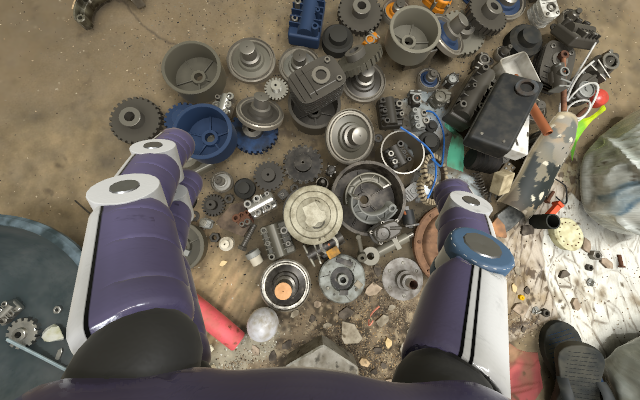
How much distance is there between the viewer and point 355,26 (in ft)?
1.819

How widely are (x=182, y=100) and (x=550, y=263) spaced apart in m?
0.936

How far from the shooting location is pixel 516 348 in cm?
50.3

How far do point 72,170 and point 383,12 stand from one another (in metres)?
0.807

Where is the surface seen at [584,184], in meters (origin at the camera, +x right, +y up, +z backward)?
(0.629, 0.037, -0.539)

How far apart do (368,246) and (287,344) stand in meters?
0.266

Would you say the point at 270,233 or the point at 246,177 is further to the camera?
the point at 246,177

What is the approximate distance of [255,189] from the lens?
505mm

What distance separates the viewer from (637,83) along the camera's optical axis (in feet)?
1.964

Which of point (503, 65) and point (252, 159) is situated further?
point (503, 65)

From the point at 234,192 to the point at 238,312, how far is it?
255 mm

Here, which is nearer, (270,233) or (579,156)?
(270,233)

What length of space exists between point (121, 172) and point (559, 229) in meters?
0.767

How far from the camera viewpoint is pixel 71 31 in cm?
52.7

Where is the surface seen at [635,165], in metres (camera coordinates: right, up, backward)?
(0.632, 0.069, -0.454)

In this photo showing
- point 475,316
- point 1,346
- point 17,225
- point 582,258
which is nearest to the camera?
point 475,316

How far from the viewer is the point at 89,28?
52.3 centimetres

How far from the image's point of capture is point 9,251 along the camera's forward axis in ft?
1.431

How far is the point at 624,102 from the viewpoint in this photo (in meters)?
0.590

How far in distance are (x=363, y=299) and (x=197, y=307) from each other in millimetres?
485

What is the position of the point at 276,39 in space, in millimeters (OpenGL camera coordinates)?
(-106, 392, -554)

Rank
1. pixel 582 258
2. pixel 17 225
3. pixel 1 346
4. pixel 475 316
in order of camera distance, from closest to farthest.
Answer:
pixel 475 316 < pixel 17 225 < pixel 1 346 < pixel 582 258

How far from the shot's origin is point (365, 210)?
0.514 m
